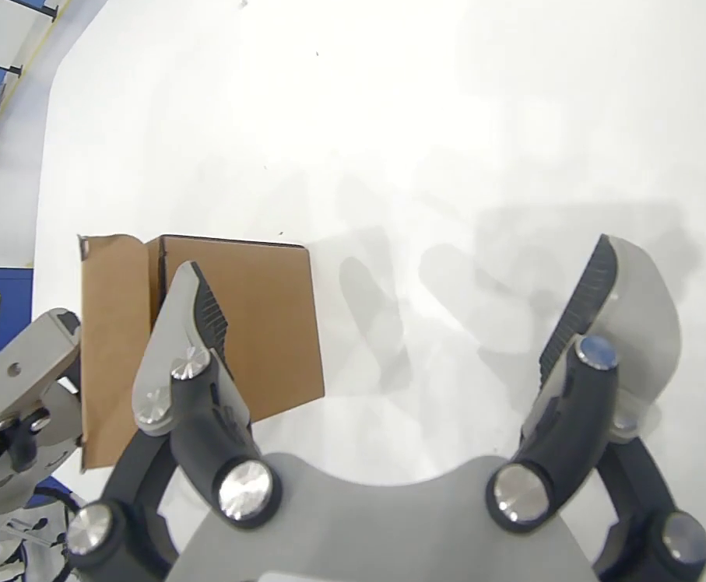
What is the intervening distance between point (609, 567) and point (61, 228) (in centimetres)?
61.4

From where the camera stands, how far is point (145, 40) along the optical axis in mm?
363

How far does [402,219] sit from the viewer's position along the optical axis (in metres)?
0.175

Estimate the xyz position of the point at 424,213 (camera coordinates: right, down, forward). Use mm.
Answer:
(34, -36, 168)

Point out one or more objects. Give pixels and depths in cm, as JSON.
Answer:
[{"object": "carton", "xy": [258, 328], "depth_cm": 17.8}]

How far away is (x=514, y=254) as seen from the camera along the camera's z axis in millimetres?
144

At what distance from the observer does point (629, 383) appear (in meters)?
0.078

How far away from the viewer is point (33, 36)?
356.8cm

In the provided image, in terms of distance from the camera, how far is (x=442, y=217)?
6.39 inches

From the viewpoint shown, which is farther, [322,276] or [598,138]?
[322,276]

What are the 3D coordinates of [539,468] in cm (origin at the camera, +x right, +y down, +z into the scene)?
(3.1, 2.9, 6.4)

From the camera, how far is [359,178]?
19.0cm

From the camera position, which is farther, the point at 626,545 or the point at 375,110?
the point at 375,110

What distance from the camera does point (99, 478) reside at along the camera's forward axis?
0.385 metres

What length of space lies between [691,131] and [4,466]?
1.002 ft

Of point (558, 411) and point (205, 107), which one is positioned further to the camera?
point (205, 107)

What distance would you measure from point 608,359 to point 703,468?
7.8 centimetres

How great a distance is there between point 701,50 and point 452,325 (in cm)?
13.1
